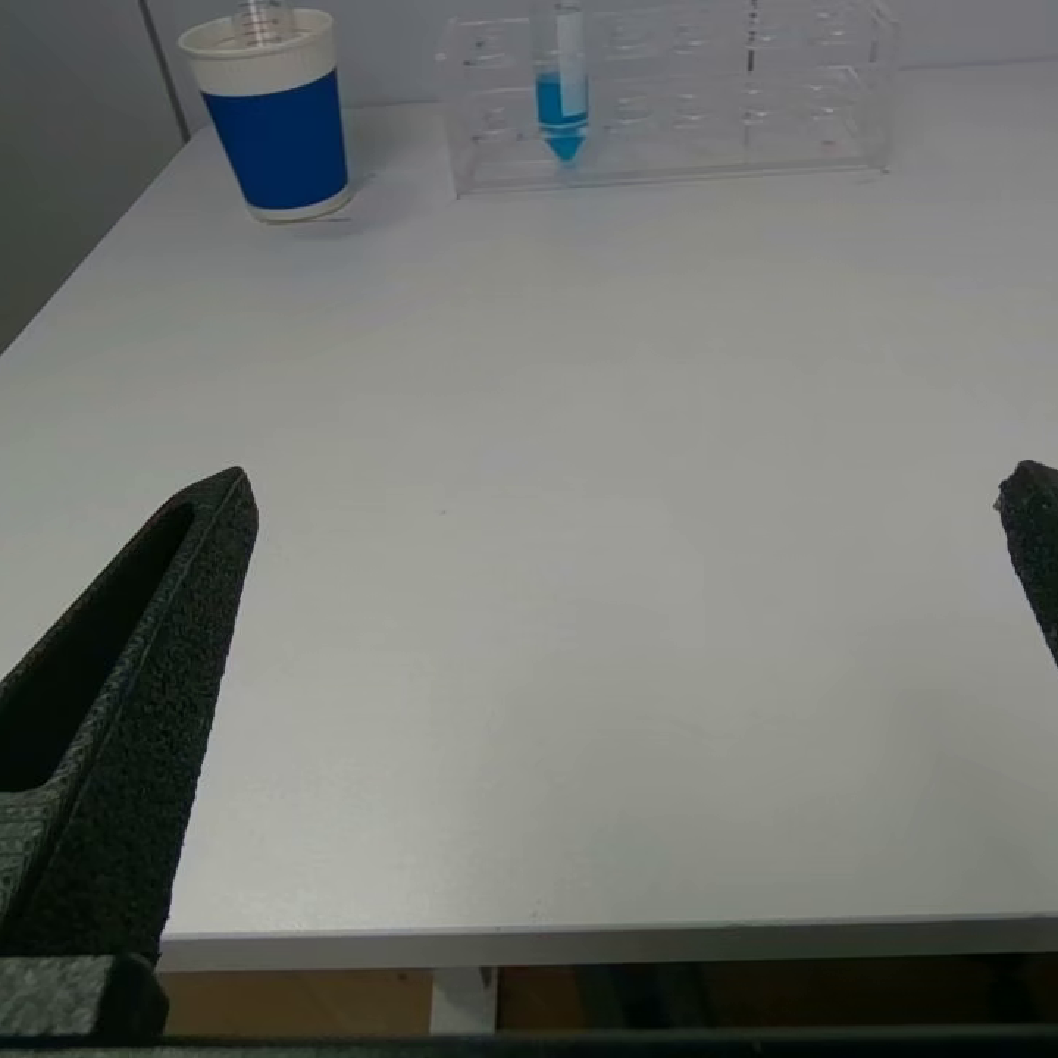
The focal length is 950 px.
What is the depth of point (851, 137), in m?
0.529
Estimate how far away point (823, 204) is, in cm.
48.4
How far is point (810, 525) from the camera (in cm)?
30.7
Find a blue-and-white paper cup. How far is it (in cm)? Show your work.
Location: (271, 83)
Edges: (216, 124), (340, 110)
Size in the image = √((340 - 216)² + (124 - 110)²) = 125 px
Actual size ≈ 6.3 cm
Depth = focal length × actual size / size in the image = 950 × 6.3 / 125 = 47.9 cm
